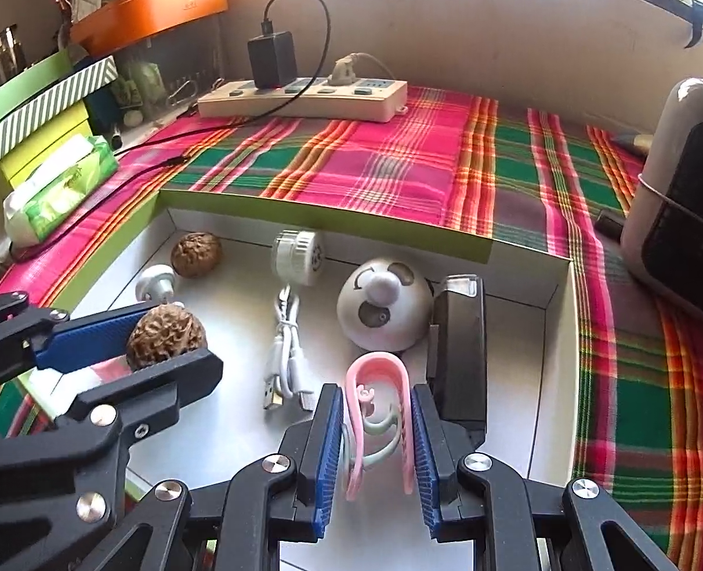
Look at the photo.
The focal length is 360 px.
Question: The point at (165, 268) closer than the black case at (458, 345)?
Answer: No

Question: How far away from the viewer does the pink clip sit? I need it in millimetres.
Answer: 110 millimeters

